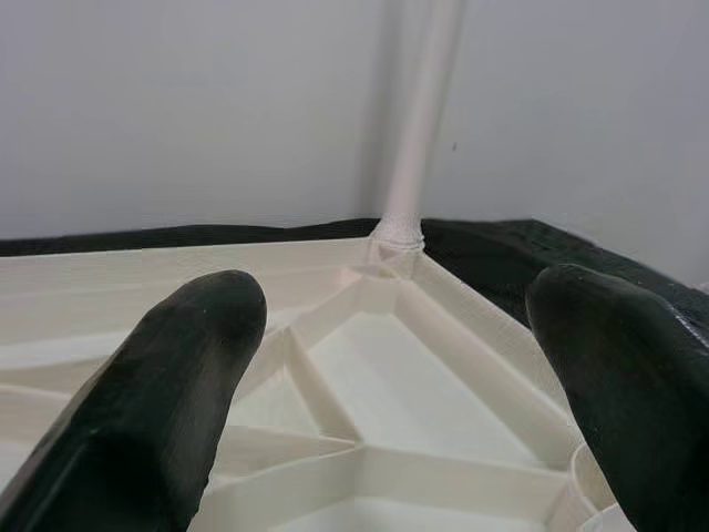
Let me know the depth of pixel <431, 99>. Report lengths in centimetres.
From where the picture was taken, pixel <431, 99> is about 43.3 centimetres away.
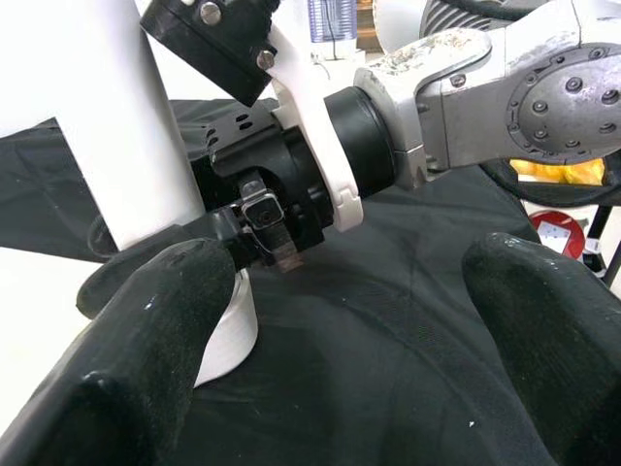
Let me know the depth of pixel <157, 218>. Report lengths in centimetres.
From where the picture was taken, pixel <157, 218> is about 14.2 centimetres away.
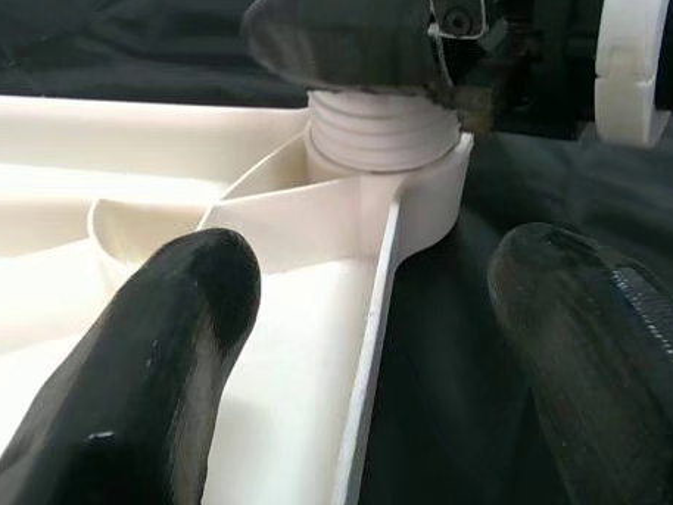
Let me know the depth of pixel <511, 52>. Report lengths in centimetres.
From where the picture was taken, pixel <511, 52> is about 12.8 centimetres away.
